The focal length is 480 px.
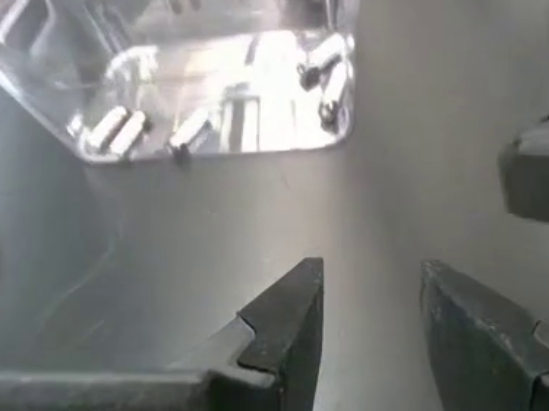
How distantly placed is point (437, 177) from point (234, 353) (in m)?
0.308

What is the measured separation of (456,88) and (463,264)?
0.564 feet

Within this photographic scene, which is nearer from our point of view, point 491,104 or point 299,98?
point 491,104

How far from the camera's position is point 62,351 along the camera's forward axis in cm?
31.9

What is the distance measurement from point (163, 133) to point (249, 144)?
7.7 cm

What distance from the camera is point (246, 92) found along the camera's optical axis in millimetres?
435

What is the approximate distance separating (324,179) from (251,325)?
295mm

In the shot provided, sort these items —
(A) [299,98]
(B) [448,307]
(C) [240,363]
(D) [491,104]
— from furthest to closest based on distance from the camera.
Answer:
(A) [299,98] → (D) [491,104] → (B) [448,307] → (C) [240,363]

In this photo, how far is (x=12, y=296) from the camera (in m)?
0.353

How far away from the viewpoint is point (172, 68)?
478 mm

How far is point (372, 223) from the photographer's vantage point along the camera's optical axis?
1.083ft

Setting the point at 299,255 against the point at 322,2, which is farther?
the point at 322,2

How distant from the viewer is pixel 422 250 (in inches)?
12.18

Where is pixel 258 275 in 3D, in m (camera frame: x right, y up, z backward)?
(-0.010, -0.047, -0.324)

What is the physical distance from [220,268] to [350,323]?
0.099m

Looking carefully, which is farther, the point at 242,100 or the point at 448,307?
the point at 242,100

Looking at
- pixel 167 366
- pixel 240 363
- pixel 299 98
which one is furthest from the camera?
pixel 299 98

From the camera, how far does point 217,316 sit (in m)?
0.312

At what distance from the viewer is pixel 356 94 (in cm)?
41.1

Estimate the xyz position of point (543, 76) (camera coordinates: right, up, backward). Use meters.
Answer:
(0.232, 0.112, -0.383)

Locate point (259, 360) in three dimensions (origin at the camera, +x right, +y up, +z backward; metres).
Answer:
(-0.002, -0.020, -0.062)

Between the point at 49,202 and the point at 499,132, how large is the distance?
0.364 metres

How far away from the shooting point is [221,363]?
0.202 ft
